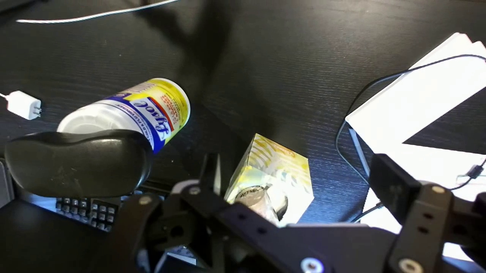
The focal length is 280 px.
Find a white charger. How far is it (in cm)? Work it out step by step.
Pixel: (24, 105)
Edges: (15, 114), (25, 93)
Apparent span = sqrt((25 - 15)**2 + (114 - 93)**2) = 23 px
Real span ~ 4.8 cm
Distance from the camera = focal length * real span / apparent span = 280 * 4.8 / 23 = 58.4 cm
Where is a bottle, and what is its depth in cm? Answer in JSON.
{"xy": [156, 110], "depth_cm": 38.7}
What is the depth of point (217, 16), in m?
0.461
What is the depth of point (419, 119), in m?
0.471
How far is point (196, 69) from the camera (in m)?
0.499
